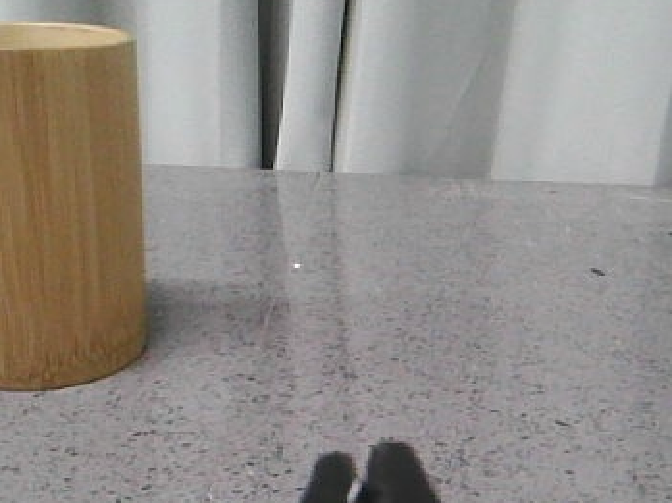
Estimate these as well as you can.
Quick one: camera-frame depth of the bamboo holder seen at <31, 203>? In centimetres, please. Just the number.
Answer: 34
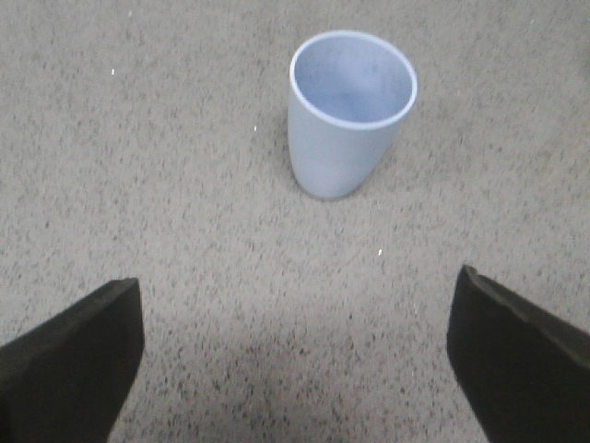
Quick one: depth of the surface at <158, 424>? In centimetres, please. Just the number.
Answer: 27
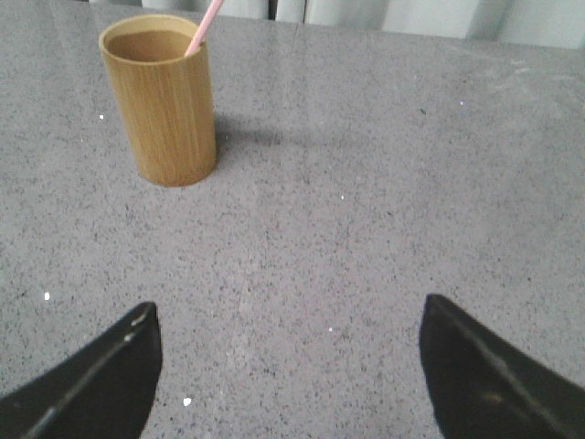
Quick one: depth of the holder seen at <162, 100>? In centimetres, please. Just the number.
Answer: 36
